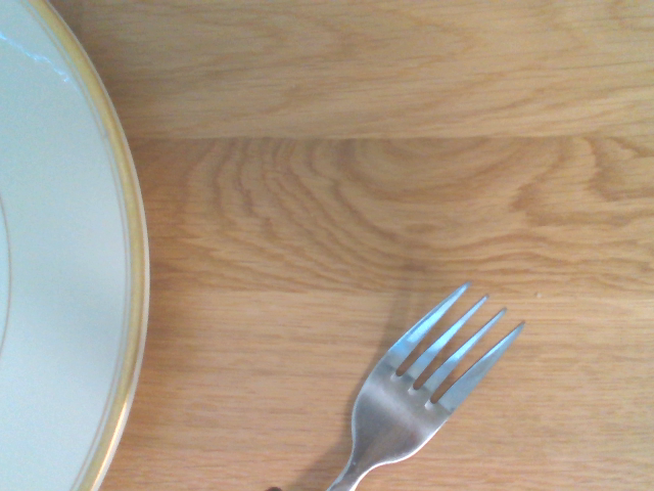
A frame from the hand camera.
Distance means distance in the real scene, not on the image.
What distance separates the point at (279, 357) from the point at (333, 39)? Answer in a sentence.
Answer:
The estimated distance from the point at (333, 39) to the point at (279, 357) is 4.1 inches.
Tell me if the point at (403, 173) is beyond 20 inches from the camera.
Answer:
No
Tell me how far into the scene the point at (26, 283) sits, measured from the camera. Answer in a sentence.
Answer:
From the lens, the point at (26, 283) is about 7.3 inches away.
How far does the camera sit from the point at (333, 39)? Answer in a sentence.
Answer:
Seen from the camera, the point at (333, 39) lies at a depth of 8.0 inches.
